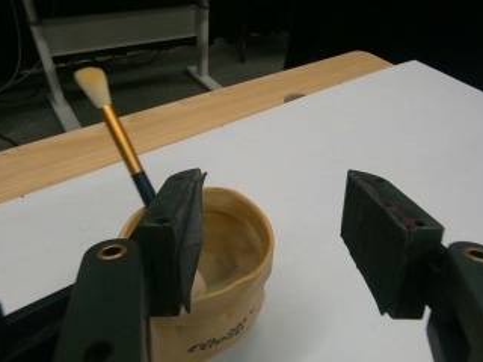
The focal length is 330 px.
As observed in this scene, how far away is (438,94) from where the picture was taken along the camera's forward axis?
471mm

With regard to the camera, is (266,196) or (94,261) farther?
(266,196)

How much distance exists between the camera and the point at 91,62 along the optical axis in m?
1.84

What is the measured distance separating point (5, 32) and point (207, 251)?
5.733ft

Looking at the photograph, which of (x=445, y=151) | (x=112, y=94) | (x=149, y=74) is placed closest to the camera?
(x=445, y=151)

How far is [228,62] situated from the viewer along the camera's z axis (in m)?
2.05

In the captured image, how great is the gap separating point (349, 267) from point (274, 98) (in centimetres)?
27.6

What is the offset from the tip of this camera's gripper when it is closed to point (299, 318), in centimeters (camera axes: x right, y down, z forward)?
(2.9, 8.4, 10.4)

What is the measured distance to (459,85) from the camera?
19.61 inches

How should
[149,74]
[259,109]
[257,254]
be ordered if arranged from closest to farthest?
[257,254] < [259,109] < [149,74]

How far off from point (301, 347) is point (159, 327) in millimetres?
97

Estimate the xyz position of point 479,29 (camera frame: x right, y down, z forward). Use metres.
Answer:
(0.564, -0.361, 0.771)

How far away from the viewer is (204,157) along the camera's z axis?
12.78 inches

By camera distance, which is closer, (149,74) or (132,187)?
(132,187)

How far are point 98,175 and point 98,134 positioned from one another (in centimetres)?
9.1

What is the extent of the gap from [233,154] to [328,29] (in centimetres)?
114.8

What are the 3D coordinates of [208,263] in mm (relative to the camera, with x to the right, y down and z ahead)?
(-22, 54, 217)

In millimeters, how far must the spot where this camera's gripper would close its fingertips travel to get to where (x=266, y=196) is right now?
182

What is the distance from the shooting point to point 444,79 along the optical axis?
50.7cm

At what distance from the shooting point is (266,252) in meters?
0.17

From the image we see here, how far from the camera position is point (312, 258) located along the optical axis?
253 mm

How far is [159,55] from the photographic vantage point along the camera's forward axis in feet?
6.65

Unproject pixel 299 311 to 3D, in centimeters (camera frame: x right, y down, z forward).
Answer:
(3.9, 8.8, 22.1)

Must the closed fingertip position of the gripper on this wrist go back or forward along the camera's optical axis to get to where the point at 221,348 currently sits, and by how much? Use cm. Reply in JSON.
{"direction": "forward", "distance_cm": 7.2}

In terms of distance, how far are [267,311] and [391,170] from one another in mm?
209

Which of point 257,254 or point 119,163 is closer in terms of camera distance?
point 257,254

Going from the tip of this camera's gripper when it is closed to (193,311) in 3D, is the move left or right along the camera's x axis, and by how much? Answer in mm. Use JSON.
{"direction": "left", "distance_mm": 31}
